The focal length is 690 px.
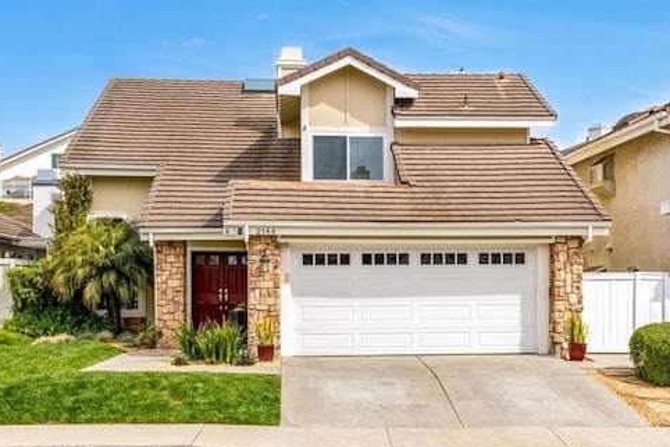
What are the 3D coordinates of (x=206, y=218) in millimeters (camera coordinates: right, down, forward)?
(-2868, -108, 15331)

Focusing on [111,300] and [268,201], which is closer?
[268,201]

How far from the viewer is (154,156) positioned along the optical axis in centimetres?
1838

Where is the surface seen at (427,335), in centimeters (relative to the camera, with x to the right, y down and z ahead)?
(188, 229, 1411)

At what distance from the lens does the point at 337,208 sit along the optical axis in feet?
46.1

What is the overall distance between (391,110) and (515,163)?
3217 mm

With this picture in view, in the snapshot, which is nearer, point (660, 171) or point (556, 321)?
point (556, 321)

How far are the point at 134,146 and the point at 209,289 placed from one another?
5.20 metres

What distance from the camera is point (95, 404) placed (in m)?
10.1

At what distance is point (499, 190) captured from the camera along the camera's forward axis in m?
14.9

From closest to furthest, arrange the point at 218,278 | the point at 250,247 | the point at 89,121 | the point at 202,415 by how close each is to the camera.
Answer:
1. the point at 202,415
2. the point at 250,247
3. the point at 218,278
4. the point at 89,121

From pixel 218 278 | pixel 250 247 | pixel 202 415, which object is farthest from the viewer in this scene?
pixel 218 278

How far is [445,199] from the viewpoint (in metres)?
14.7

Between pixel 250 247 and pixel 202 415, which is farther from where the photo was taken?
pixel 250 247

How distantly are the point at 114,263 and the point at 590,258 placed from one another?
13.7m

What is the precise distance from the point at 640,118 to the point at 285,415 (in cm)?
1261

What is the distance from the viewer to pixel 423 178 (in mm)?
15467

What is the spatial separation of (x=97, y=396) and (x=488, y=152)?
10533 millimetres

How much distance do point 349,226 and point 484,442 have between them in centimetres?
563

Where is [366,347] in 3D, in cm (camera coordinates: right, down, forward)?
(63, 253, 1399)

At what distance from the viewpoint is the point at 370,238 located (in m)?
14.0

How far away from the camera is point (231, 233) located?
44.6 ft

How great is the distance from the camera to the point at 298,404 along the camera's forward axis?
1054 cm
